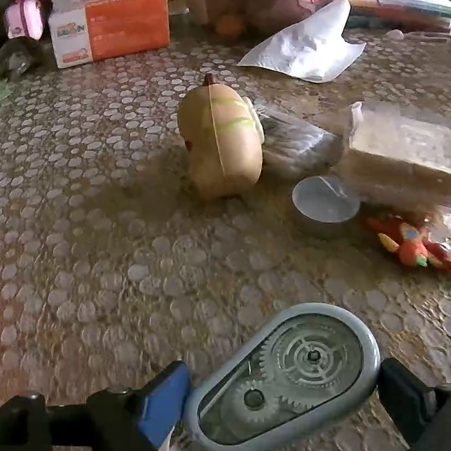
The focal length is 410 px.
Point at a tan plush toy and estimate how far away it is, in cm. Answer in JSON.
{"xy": [220, 146], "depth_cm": 21.7}
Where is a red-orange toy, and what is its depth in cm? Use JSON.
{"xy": [414, 242], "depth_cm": 21.7}
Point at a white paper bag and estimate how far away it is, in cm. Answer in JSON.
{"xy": [304, 47], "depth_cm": 36.7}
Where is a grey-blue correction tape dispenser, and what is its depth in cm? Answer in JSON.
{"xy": [282, 389], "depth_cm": 13.9}
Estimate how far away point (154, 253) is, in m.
0.222
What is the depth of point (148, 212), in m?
0.242
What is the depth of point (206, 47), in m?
0.399
